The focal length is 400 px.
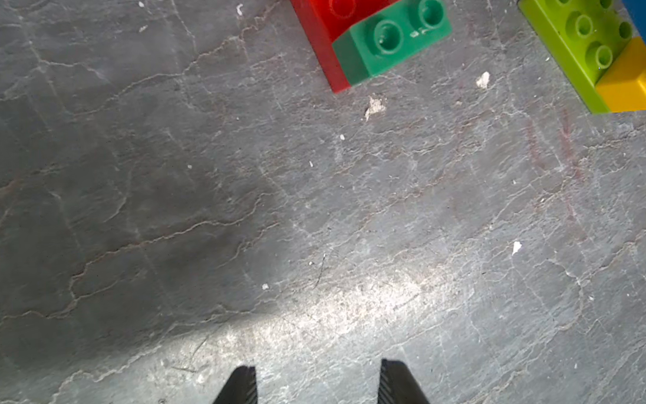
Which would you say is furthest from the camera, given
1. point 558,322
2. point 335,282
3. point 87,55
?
point 558,322

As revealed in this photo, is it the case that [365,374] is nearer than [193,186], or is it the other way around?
[193,186]

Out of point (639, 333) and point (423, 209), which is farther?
point (639, 333)

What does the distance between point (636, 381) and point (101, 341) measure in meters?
0.25

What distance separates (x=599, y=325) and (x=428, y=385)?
0.10 meters

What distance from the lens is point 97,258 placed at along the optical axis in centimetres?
13.6

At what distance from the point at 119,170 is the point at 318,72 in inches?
3.10

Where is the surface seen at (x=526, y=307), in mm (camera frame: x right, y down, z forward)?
(94, 45, 188)

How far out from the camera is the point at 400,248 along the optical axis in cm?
16.7

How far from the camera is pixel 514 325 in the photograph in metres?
0.19

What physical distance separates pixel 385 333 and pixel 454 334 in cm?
3.3

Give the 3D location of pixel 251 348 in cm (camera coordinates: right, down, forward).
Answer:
(-2.7, 5.1, 15.4)

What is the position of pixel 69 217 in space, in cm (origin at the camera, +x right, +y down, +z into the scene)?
(-8.5, 0.4, 13.2)

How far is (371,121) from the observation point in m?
0.16

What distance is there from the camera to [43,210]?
0.13m

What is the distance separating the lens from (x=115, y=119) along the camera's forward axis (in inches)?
5.21

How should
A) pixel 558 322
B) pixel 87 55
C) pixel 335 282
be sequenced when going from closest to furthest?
pixel 87 55
pixel 335 282
pixel 558 322

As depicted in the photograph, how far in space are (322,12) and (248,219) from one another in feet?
0.24

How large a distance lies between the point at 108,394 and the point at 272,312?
0.200ft

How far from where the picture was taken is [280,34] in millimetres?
144

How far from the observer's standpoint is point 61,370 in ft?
0.45

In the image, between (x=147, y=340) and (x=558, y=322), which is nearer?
(x=147, y=340)

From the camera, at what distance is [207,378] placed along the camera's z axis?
0.15 metres
